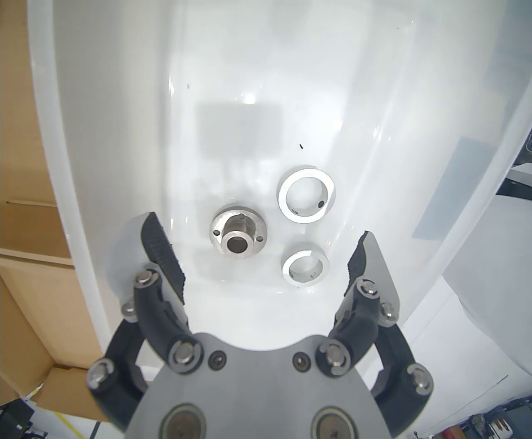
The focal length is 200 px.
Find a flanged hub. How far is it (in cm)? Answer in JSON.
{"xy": [237, 240], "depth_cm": 18.5}
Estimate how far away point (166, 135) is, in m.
0.159
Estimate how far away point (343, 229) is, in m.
0.205
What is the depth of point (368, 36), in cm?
13.3
